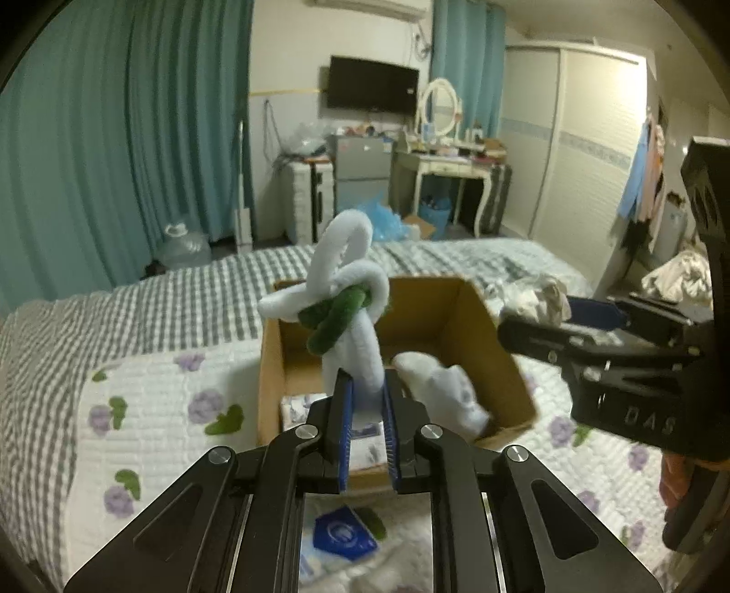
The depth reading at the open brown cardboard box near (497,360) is 25 cm.
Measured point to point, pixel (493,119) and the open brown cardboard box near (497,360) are 283 cm apart.
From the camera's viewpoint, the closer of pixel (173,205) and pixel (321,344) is pixel (321,344).
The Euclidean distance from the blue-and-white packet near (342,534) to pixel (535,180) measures 272 cm.
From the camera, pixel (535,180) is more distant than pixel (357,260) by 186 cm.
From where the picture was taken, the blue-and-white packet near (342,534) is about 18 cm away.
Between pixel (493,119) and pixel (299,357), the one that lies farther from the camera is pixel (493,119).
